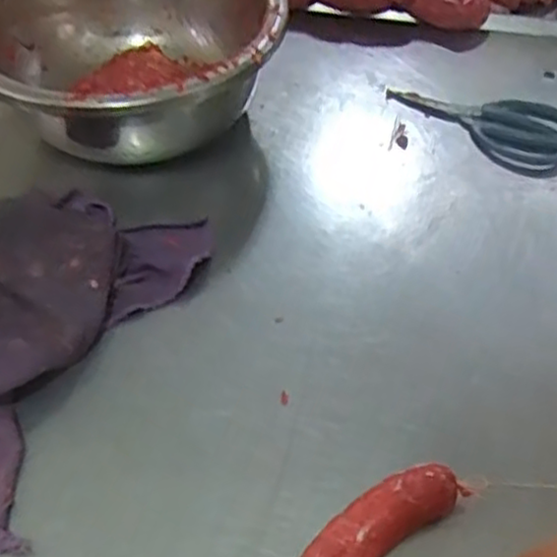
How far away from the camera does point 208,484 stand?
0.46 metres

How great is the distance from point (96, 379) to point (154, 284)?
9.5cm

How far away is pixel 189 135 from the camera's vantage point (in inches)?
25.82

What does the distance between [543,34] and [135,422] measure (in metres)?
0.65

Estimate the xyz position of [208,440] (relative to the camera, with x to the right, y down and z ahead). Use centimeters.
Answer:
(-4.8, 11.2, 48.5)

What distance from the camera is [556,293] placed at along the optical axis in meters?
0.58

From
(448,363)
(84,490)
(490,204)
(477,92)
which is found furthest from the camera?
(477,92)

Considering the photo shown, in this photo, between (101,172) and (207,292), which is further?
(101,172)

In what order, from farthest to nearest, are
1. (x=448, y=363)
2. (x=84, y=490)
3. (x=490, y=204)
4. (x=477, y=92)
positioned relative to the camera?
(x=477, y=92), (x=490, y=204), (x=448, y=363), (x=84, y=490)

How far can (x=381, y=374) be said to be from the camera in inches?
20.86

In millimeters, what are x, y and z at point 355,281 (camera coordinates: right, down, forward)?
(65, 4, 597)

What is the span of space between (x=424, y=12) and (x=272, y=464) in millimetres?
594

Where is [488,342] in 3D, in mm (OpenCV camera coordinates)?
(167, 52, 557)

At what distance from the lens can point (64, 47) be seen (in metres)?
0.75

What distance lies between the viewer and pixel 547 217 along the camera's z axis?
63.0 centimetres

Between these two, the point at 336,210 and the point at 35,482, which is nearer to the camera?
the point at 35,482

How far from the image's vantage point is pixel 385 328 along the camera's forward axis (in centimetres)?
56.1

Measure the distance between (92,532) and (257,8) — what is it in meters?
0.53

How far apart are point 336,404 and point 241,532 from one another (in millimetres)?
116

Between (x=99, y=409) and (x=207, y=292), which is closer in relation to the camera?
(x=99, y=409)

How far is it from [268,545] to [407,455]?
117 mm

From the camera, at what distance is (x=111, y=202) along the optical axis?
687mm

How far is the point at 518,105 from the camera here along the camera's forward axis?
0.74 metres
